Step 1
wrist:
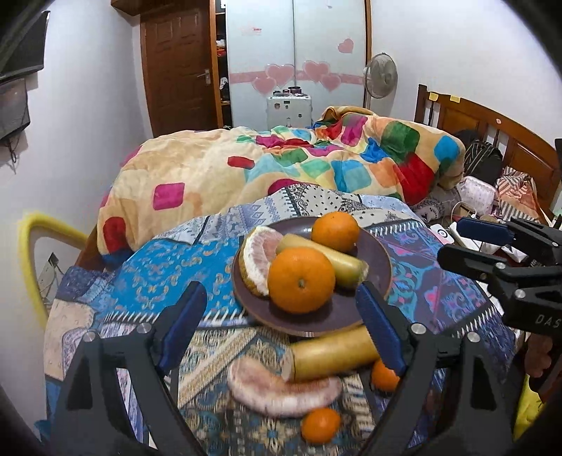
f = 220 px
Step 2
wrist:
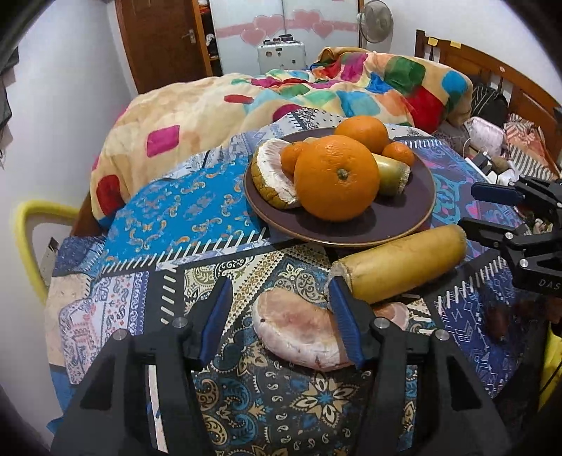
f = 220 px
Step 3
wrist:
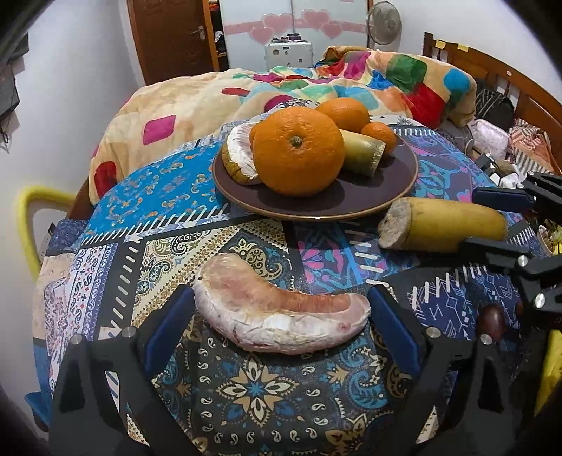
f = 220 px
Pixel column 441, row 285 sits 4.3 inches from the camera.
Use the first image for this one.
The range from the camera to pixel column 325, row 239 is 10.2 inches.
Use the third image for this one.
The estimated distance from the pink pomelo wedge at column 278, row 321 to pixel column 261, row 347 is 0.6 inches.
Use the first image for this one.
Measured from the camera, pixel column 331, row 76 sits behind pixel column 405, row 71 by 17.6 inches.
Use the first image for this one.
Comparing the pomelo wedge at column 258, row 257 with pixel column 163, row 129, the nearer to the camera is the pomelo wedge at column 258, row 257.
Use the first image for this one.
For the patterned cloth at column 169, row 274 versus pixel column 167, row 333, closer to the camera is pixel column 167, row 333.
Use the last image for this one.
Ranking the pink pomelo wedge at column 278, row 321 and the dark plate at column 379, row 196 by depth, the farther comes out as the dark plate.
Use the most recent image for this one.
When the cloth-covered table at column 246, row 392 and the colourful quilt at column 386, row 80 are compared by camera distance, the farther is the colourful quilt.
